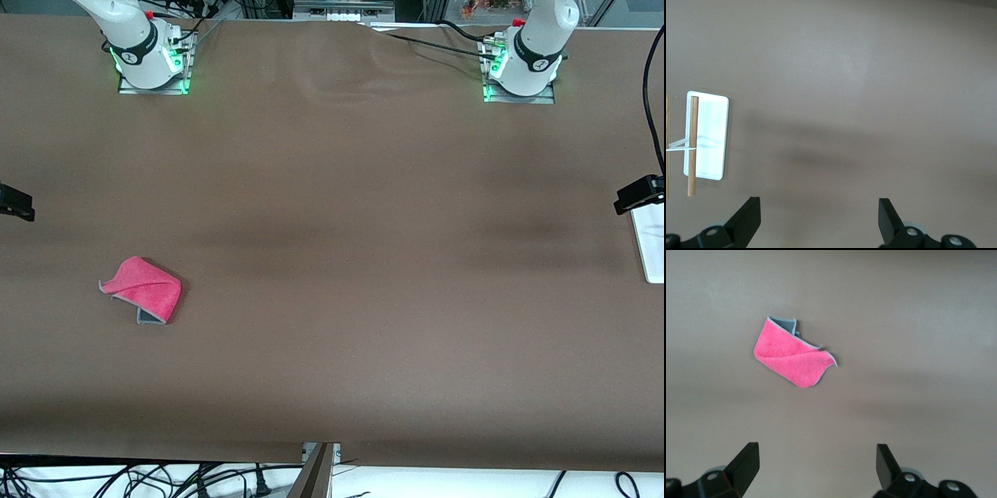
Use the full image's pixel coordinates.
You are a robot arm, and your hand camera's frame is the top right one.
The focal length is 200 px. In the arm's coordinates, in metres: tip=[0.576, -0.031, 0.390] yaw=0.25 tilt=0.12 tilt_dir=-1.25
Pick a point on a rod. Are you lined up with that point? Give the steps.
Rod: pixel (693, 146)
Where the gripper would land: (828, 120)
Gap right in the picture ≈ -0.304 m
Gap up in the picture ≈ -0.036 m
Picture right, in the arm's axes = (cos(yaw), sin(yaw)) = (cos(0.25), sin(0.25)) = (0.969, 0.247)
Picture up, in the arm's axes = (-sin(yaw), cos(yaw)) = (-0.247, 0.969)
Move = gap right · picture right + gap up · picture up = -0.304 · (0.969, 0.247) + (-0.036) · (-0.247, 0.969) = (-0.286, -0.110) m
New position = tip + move = (0.576, -0.031) + (-0.286, -0.110) = (0.290, -0.141) m
Distance to move = √((-0.286)² + (-0.110)²) = 0.306 m
Lined up (within 0.02 m)? 0.306 ≥ 0.02, so no
